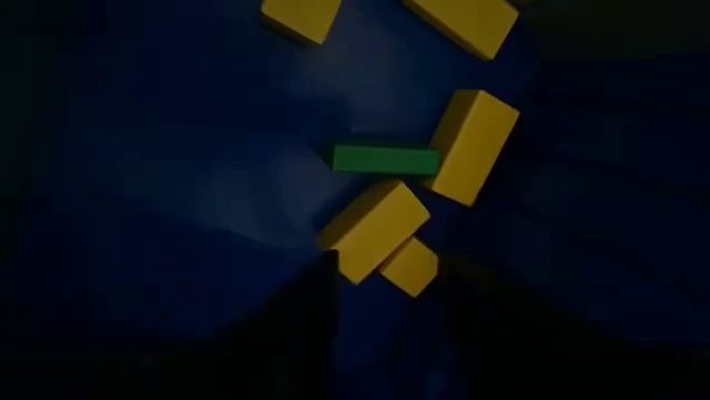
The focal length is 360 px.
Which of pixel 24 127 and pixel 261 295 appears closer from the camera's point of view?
pixel 24 127

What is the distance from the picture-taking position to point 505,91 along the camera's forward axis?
21.4cm

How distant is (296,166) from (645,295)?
166 millimetres

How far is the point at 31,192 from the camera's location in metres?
0.171

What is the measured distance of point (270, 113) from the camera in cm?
18.9

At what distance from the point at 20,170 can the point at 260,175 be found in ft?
0.356

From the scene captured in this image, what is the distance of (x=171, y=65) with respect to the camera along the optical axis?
0.172m

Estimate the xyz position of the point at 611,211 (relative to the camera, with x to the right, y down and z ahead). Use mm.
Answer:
(111, 4, 156)

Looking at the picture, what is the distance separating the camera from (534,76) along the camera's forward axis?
0.702 ft

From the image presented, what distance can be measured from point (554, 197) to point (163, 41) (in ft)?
0.677

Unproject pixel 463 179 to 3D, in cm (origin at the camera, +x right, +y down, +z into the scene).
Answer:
(5.9, -1.3, 20.0)

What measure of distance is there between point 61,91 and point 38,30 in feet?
0.088

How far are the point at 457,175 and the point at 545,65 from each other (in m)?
0.088

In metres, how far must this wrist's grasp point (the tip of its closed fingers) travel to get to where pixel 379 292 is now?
0.128

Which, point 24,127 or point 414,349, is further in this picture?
point 414,349

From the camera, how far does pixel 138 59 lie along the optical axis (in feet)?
0.551

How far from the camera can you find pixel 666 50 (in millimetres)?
156

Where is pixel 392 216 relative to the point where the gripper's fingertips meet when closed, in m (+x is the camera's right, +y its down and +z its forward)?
(0.009, -0.012, 0.085)

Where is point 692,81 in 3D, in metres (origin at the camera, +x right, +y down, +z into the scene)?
(0.138, -0.050, 0.146)

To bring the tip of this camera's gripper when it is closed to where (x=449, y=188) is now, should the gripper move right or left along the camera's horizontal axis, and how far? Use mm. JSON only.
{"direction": "right", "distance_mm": 41}

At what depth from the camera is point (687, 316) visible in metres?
0.120

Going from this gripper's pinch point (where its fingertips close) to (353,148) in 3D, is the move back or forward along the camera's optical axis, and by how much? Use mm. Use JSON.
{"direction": "forward", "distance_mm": 71}

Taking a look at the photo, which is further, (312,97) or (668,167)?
(312,97)

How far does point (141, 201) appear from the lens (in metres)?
0.185

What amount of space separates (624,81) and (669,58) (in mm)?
18
